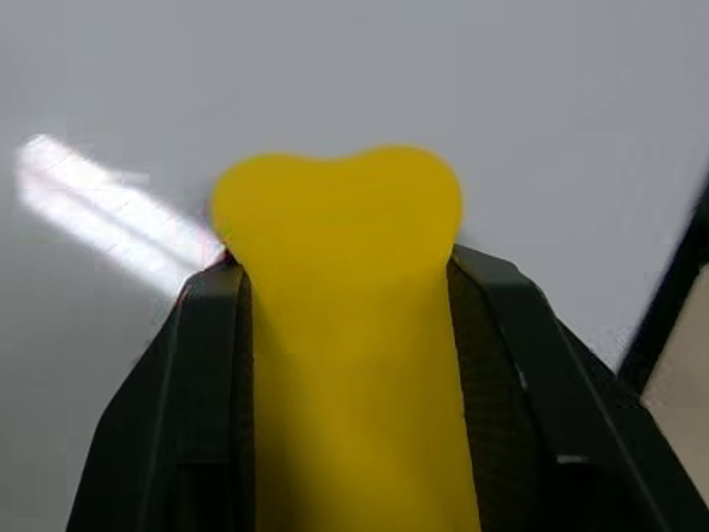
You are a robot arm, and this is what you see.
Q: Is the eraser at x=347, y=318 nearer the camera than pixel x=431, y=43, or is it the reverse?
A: eraser at x=347, y=318
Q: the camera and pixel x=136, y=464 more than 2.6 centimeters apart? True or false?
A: true
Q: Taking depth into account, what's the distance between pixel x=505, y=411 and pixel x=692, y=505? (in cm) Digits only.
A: 1.8
